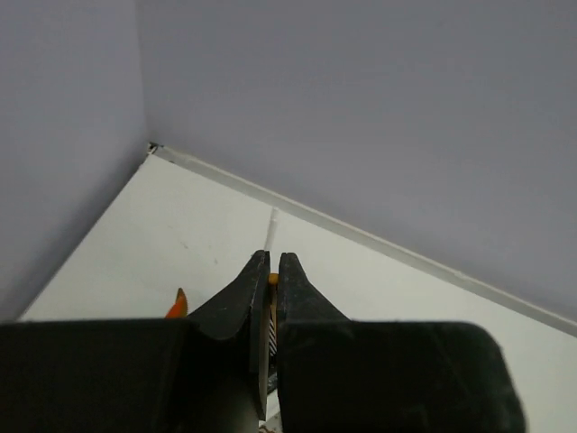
Work out how far pixel (142, 354) is from the camera's viewpoint. 3.5 cm
Give the depth of pixel (75, 61) relative to the camera. 37.9 cm
How far off is pixel (434, 207) from whoever took this picture? 56.6 cm
Pixel (148, 291) or pixel (273, 188): which one is nearer the camera? pixel (148, 291)
How far away does pixel (534, 280) sit from the point where this was shot? 63.0 cm
I want to know how far pixel (121, 99) is from the camera. 49.5 cm
